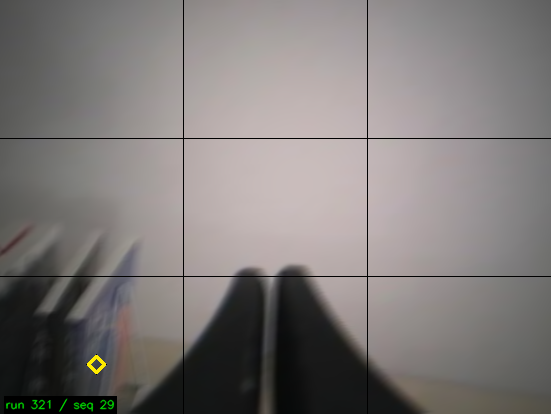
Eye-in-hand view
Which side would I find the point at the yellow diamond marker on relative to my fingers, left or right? Left.
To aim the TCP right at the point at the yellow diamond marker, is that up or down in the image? Down.
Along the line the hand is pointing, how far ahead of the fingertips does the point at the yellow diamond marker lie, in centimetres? 29.9 centimetres.
